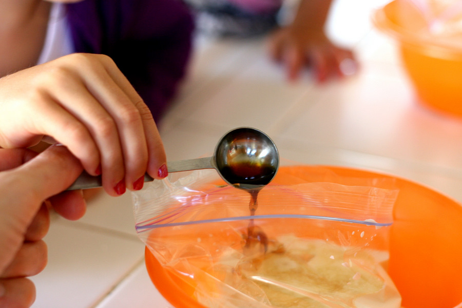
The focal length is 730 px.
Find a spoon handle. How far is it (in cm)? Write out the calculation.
Pixel: (171, 167)
Edges: (66, 190), (213, 161)
Size in the image = sqrt((213 - 66)^2 + (190 - 161)^2) = 150 px
Actual size: about 9.3 cm
Distance = focal length * actual size / size in the image = 730 * 9.3 / 150 = 45.3 cm
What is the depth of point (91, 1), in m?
0.638
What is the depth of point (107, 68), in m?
0.442
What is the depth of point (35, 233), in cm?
43.4
